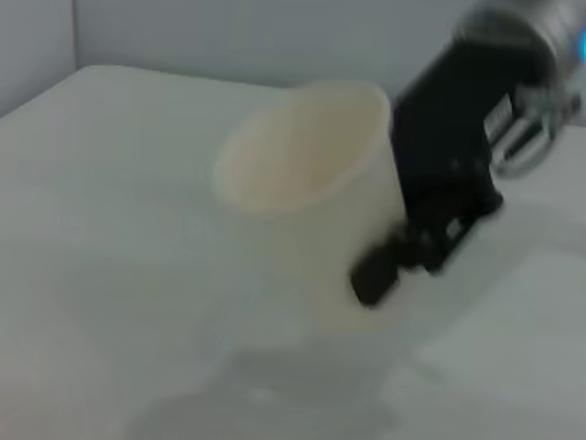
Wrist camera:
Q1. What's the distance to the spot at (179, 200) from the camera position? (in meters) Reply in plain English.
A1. About 0.74 m from the camera.

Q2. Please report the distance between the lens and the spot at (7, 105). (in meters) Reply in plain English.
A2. I'd estimate 0.89 m.

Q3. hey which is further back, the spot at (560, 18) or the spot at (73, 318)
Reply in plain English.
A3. The spot at (73, 318) sits farther back.

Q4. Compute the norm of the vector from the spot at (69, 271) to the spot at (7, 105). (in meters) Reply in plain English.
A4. approx 0.30 m

